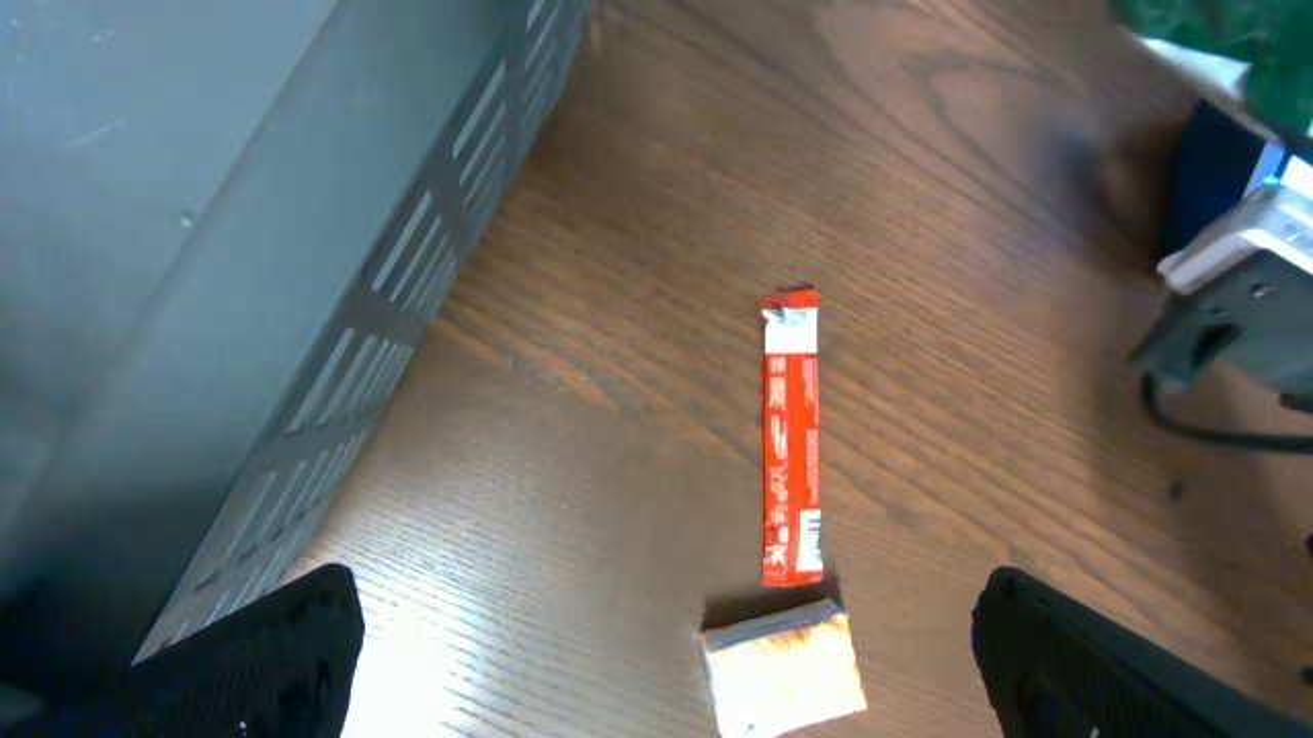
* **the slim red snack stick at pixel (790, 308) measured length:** 16 centimeters
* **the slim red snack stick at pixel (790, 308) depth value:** 36 centimeters
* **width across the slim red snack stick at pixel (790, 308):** 3 centimeters
